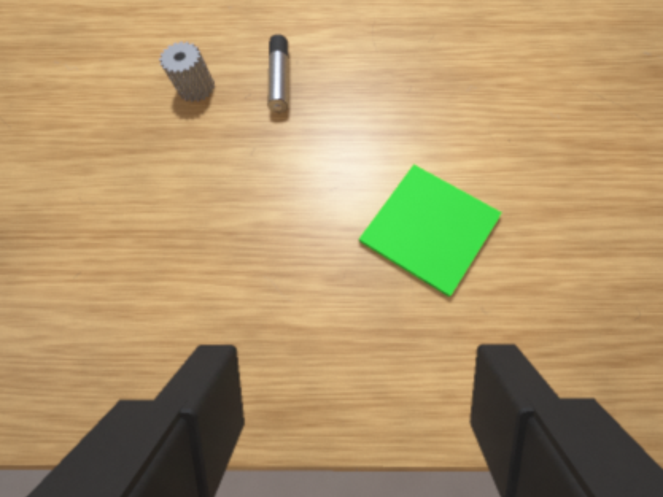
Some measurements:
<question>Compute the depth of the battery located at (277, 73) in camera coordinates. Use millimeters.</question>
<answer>198</answer>
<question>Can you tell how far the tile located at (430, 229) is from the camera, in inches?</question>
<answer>6.6</answer>
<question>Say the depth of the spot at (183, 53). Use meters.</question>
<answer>0.196</answer>
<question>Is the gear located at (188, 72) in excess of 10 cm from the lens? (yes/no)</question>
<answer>yes</answer>
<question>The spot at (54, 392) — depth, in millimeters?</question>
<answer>158</answer>
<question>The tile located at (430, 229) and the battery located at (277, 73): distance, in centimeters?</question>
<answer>11.2</answer>
